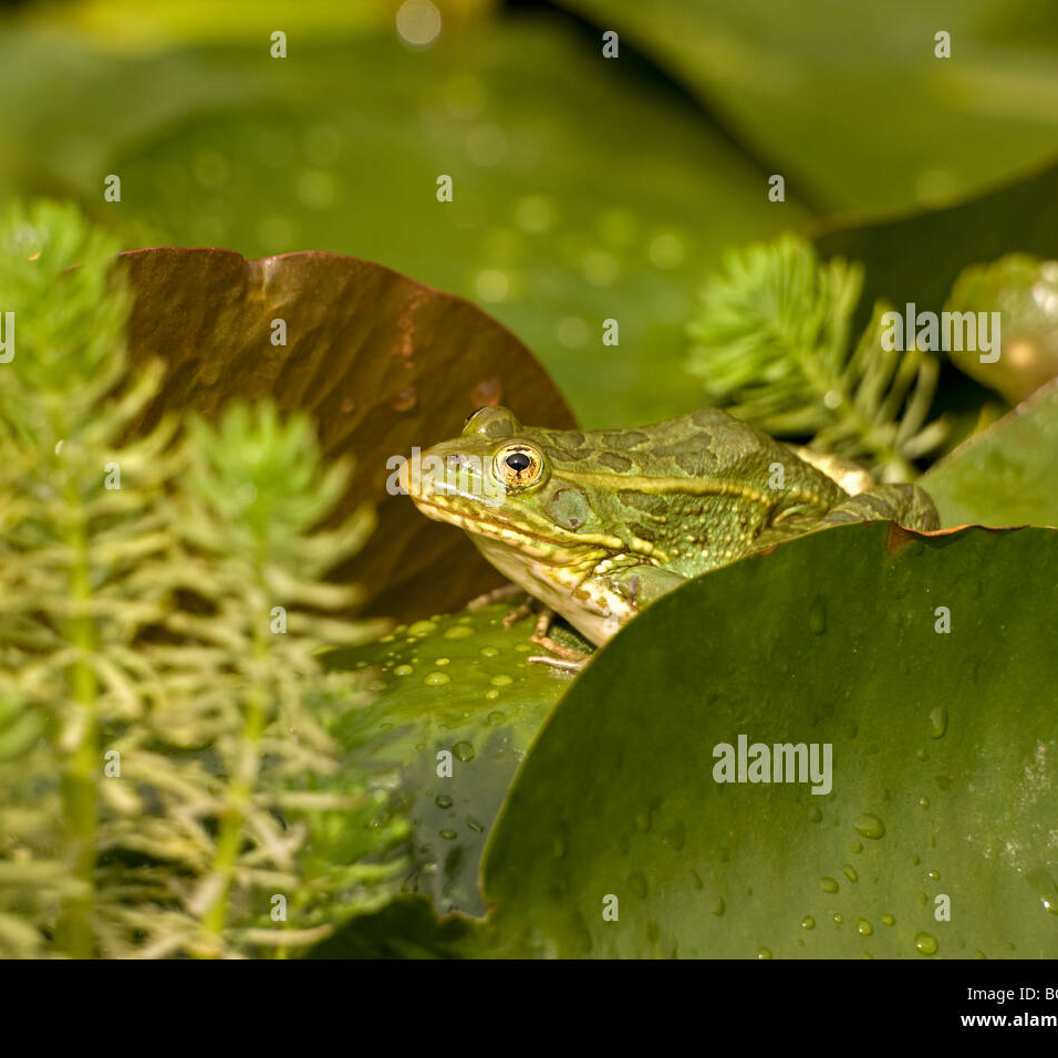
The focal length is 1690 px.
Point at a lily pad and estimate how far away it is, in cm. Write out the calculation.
Pixel: (452, 728)
Opposite edges: (435, 904), (458, 613)
Size in the image = sqrt((458 - 435)^2 + (904 - 613)^2) = 292 px
Physical size: about 3.5 cm
Depth = focal length * physical size / size in the image = 1690 * 3.5 / 292 = 20.3 cm
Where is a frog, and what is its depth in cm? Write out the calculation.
Pixel: (633, 510)
Opposite edges: (426, 514), (926, 497)
Size in the image = sqrt((926 - 426)^2 + (514 - 497)^2) = 500 px
Physical size: about 7.4 cm
Depth = focal length * physical size / size in the image = 1690 * 7.4 / 500 = 25.0 cm
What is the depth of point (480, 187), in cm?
33.7
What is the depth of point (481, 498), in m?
0.236
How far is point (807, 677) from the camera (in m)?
0.200
